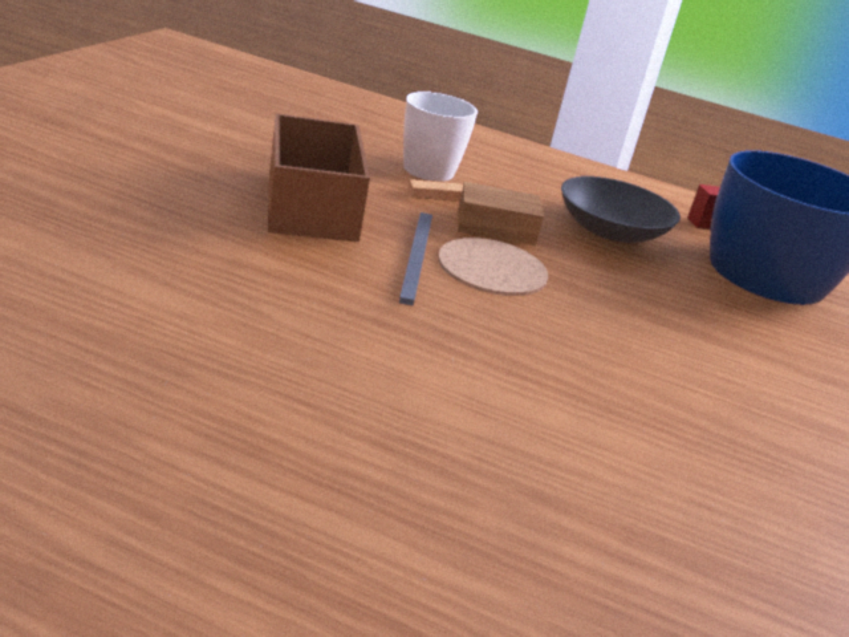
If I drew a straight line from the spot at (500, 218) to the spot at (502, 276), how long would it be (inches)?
3.5
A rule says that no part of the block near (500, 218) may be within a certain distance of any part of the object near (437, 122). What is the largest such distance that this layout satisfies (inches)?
2.7
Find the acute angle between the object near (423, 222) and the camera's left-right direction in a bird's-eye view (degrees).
85
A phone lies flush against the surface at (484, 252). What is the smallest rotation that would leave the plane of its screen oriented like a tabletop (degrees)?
0
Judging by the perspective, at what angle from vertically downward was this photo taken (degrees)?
60
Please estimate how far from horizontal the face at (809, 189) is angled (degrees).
88
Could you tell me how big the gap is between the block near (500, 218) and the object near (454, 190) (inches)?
0.9
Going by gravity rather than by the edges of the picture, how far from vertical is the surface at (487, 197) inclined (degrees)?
90
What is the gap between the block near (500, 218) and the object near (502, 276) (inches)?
0.5
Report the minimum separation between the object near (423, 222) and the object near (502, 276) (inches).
0.5
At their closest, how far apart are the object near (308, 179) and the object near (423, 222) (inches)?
1.9
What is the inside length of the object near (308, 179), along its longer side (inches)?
5.1
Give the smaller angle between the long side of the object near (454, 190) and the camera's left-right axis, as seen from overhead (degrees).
14
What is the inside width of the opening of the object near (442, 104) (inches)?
2.9
